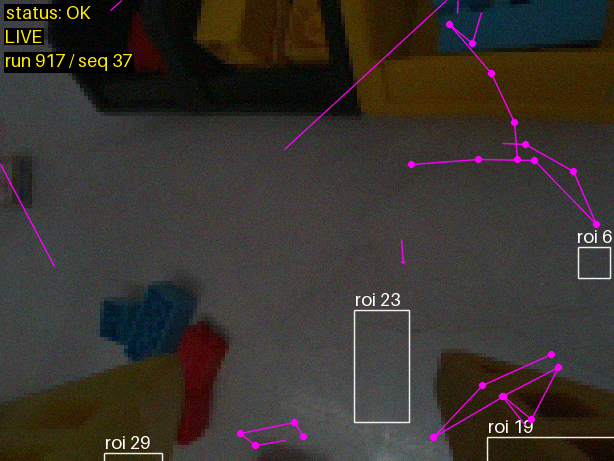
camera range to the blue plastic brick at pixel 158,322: 11.2in
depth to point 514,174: 7.4in
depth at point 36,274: 16.3in
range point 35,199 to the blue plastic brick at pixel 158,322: 10.3in
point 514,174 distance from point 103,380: 7.7in
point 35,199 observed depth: 16.8in
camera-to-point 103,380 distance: 3.0in
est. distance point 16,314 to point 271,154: 14.9in
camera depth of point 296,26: 8.2in
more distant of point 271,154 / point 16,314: point 16,314
